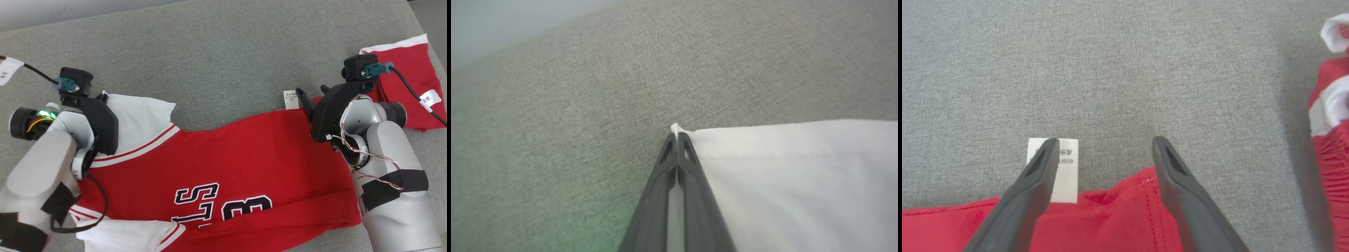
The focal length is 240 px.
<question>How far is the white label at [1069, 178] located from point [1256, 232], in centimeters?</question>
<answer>10.4 cm</answer>
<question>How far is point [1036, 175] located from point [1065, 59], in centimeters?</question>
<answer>9.4 cm</answer>
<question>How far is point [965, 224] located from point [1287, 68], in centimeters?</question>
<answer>20.8 cm</answer>
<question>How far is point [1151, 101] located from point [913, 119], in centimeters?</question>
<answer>15.3 cm</answer>
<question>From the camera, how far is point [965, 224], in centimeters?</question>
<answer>11.3 cm</answer>
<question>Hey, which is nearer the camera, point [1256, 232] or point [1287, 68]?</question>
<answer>point [1256, 232]</answer>
